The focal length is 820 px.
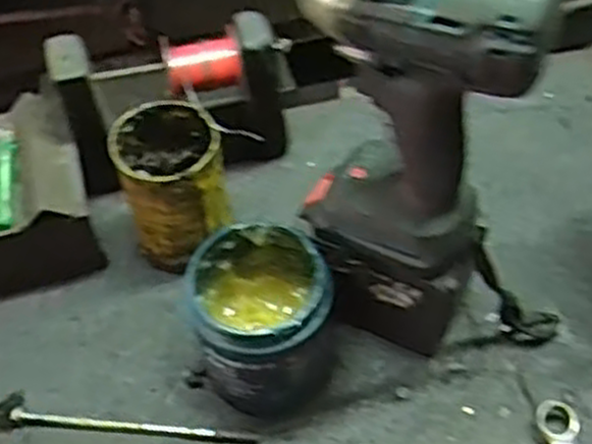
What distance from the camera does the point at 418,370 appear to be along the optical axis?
0.58 m

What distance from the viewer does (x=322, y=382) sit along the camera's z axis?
573 millimetres

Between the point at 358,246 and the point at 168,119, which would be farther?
the point at 168,119

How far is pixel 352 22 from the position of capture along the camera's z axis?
0.40 meters

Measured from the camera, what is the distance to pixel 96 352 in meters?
0.60

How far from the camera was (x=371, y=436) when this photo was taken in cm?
55.3

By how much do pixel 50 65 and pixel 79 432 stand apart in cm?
25.7

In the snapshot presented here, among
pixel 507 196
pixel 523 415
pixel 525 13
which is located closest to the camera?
pixel 525 13

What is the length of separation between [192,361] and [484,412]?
208 mm

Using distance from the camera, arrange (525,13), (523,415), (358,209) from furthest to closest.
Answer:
(523,415)
(358,209)
(525,13)

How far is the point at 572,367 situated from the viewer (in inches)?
22.59

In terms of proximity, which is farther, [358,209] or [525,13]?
[358,209]

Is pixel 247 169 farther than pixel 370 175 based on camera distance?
Yes

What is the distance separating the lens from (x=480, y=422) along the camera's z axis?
1.815ft

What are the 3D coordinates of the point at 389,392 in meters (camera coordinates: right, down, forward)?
(0.066, 0.119, 0.571)

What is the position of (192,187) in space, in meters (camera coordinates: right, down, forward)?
(-0.071, -0.023, 0.560)

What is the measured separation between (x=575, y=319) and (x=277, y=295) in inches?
8.62

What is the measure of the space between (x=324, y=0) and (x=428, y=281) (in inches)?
7.70

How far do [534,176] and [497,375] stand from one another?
193 mm

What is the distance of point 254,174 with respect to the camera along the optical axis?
2.267 ft

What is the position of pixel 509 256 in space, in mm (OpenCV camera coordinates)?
(167, 27, 638)

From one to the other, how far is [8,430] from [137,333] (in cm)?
11.0

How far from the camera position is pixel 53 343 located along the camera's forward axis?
0.60 meters
